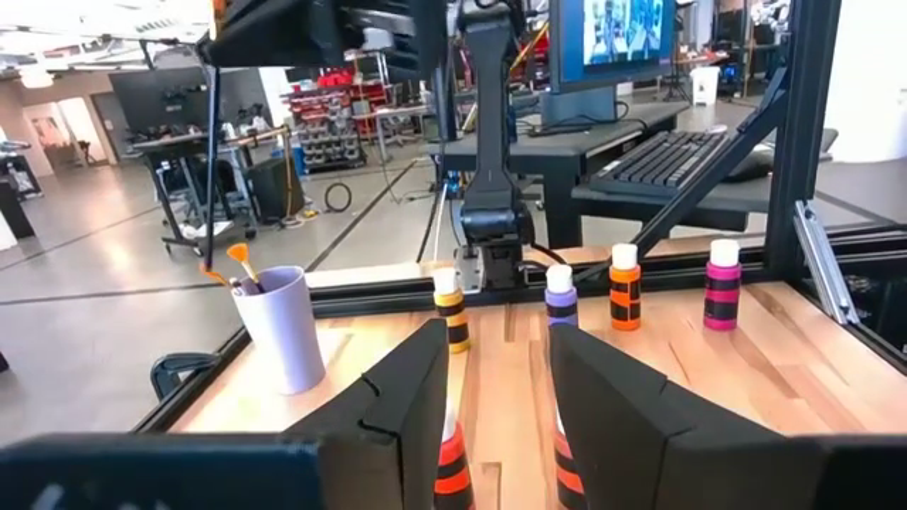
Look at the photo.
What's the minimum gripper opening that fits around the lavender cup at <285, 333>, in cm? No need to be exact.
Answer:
Edge to edge, the lavender cup at <285, 333> spans 6 cm.
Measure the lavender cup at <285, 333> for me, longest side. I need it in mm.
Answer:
The length of the lavender cup at <285, 333> is about 141 mm.
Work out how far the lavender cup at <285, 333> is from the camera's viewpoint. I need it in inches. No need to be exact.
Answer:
The lavender cup at <285, 333> is at a depth of 19 in.
